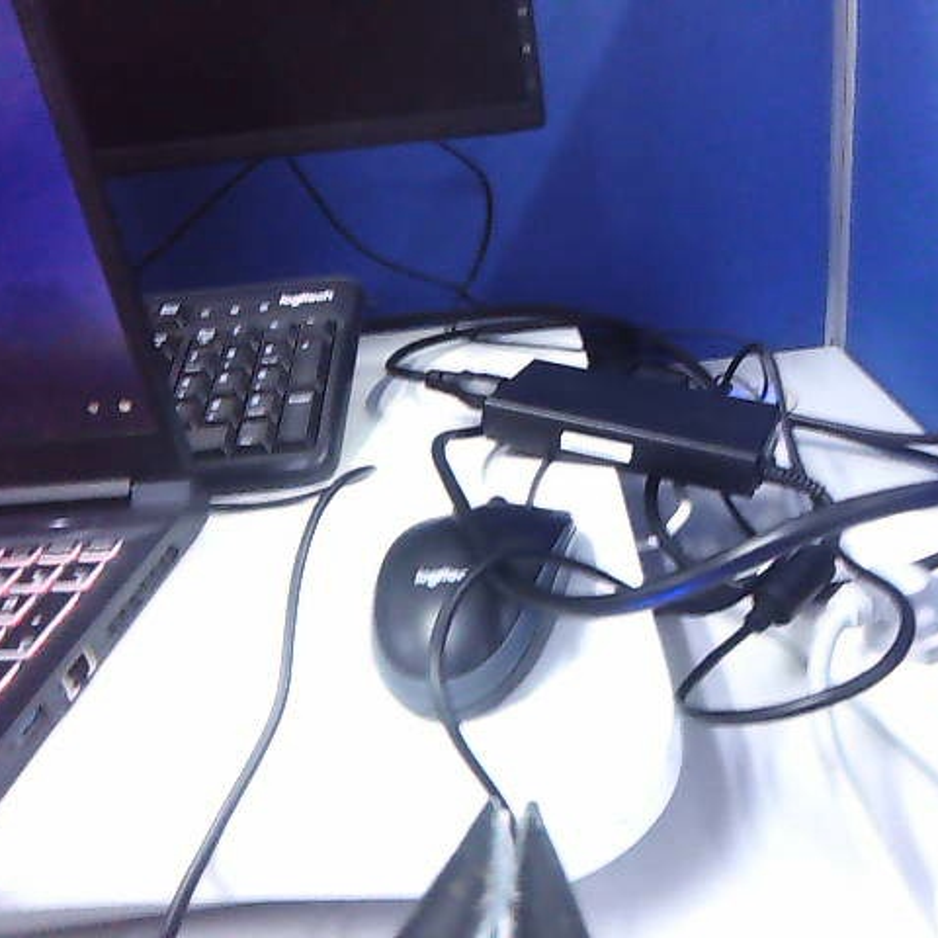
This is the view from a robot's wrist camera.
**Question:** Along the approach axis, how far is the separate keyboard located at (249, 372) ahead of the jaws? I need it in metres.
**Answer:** 0.344 m

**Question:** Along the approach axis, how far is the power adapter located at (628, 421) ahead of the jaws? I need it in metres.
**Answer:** 0.287 m

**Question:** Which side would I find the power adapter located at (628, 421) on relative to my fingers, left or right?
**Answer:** right

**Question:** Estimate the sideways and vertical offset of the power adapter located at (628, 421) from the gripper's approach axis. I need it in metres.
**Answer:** right 0.019 m, down 0.108 m

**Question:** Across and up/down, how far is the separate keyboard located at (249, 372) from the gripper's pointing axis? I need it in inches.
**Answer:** left 6.8 in, down 4.5 in

